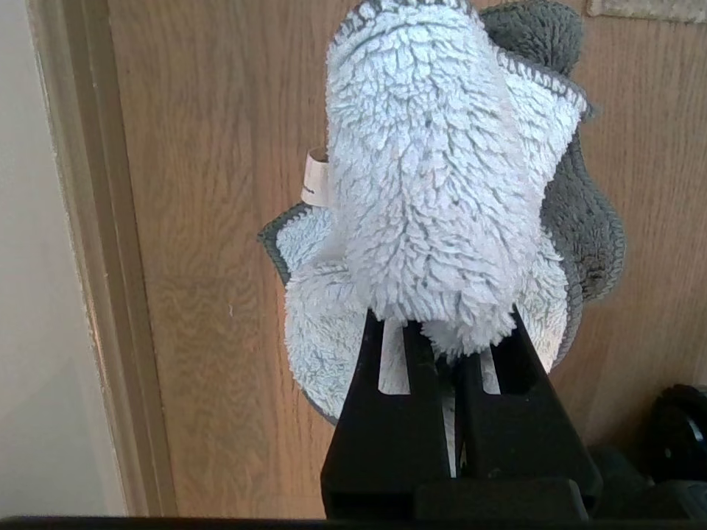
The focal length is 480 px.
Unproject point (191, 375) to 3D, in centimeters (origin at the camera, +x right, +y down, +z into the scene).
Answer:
(-17.9, 12.4, 55.0)

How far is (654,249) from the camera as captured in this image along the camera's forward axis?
1.491 ft

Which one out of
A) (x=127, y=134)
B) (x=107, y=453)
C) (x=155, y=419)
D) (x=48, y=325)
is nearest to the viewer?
(x=48, y=325)

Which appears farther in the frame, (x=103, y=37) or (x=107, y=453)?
(x=107, y=453)

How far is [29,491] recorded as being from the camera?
0.399 m

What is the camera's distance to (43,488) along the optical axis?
16.28 inches

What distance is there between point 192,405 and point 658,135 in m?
0.559

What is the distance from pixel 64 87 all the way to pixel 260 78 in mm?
146

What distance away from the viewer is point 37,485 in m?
0.408

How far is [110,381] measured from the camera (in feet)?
1.564

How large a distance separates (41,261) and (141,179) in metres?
0.119

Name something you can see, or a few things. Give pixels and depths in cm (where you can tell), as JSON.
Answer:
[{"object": "cloth", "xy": [428, 199]}, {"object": "baseboard", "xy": [106, 258], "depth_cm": 43.8}]

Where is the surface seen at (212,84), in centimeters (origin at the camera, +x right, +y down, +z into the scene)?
(-12.2, -15.6, 43.0)

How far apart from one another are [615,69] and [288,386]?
0.452 meters

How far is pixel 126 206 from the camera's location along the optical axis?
463 millimetres

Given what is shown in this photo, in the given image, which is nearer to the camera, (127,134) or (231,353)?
(127,134)

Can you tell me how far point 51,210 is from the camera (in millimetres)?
391

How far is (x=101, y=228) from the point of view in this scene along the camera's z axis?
0.430 metres
